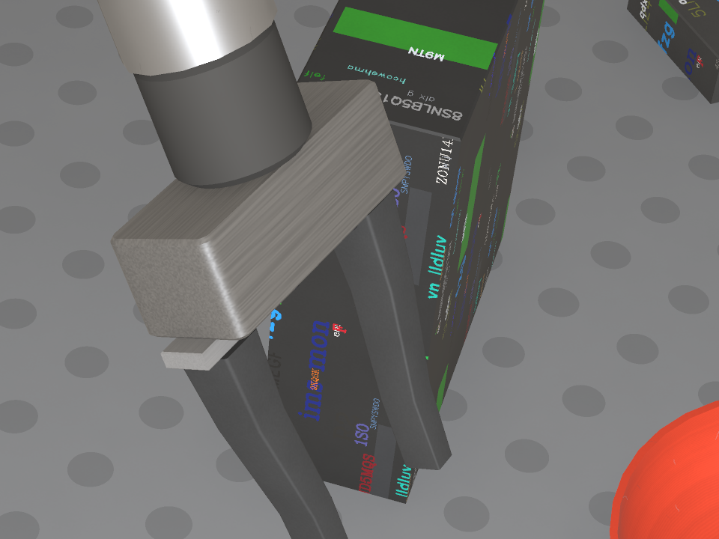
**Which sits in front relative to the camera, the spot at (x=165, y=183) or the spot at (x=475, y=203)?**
The spot at (x=475, y=203), I think.

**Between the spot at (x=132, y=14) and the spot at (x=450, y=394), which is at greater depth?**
the spot at (x=450, y=394)

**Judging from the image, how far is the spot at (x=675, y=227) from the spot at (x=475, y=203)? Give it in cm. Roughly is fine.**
It's about 19 centimeters.

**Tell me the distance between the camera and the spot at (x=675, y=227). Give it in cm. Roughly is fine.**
100 centimeters, roughly.

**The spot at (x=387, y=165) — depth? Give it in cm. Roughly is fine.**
It's roughly 69 centimeters from the lens.

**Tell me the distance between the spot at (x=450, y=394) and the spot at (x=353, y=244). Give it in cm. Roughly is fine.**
Somewhere around 22 centimeters.

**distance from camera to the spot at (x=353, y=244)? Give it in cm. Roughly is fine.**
70 centimeters, roughly.

